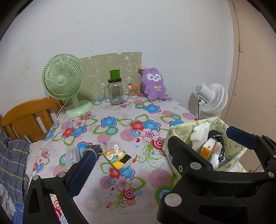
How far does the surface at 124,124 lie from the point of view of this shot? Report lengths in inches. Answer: Estimated at 17.1 in.
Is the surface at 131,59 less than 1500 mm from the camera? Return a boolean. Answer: True
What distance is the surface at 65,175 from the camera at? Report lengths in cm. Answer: I'd estimate 6.2 cm.
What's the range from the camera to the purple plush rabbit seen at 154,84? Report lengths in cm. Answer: Approximately 61.2 cm.
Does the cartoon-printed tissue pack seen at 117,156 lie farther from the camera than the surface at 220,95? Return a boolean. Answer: False
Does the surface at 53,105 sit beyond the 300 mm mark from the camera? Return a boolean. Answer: True
